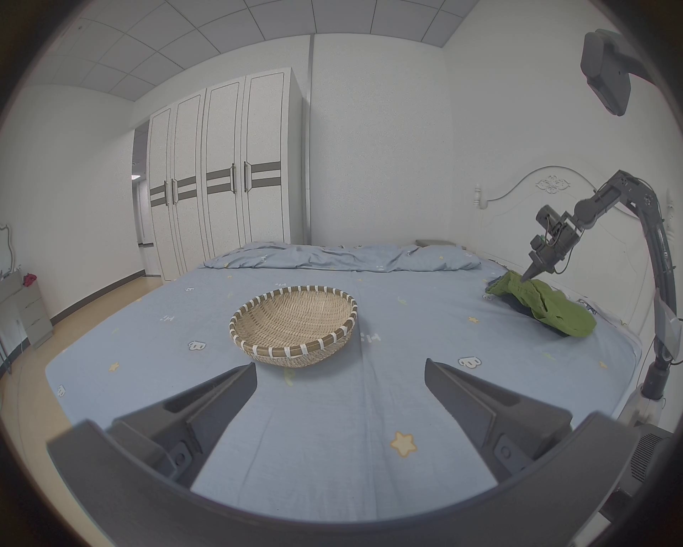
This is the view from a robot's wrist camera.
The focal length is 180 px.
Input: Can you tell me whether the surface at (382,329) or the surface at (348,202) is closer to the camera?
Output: surface at (382,329)
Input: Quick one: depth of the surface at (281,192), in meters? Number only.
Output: 1.29
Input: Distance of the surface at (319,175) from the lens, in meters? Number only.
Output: 1.71
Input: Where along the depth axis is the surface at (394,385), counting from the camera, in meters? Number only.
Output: 0.29
